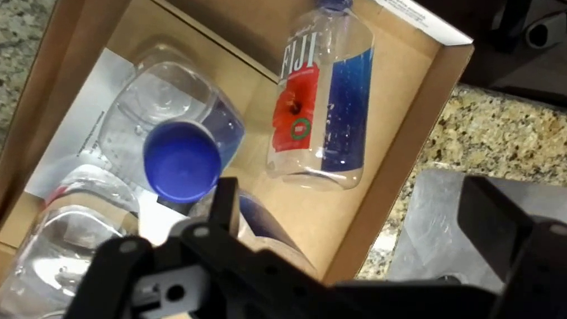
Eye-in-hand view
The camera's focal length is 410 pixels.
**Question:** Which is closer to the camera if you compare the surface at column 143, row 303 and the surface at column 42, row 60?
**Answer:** the surface at column 143, row 303

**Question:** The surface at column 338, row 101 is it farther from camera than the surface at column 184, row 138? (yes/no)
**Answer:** yes

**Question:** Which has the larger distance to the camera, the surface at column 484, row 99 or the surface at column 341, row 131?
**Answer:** the surface at column 484, row 99

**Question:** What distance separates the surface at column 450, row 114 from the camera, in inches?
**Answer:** about 17.5 in

